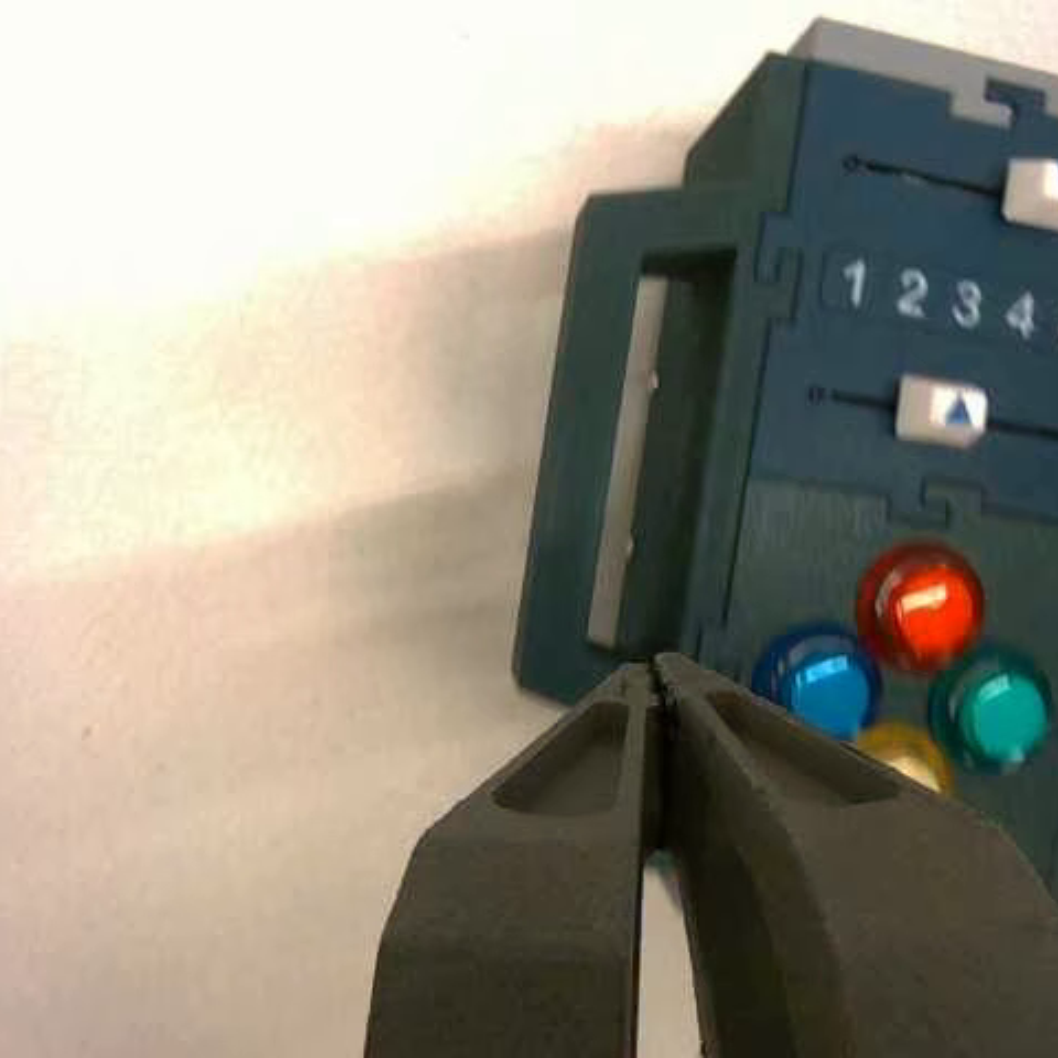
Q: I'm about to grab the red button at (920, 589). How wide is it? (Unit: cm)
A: About 3.0 cm.
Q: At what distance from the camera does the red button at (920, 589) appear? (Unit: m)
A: 0.229 m or so.
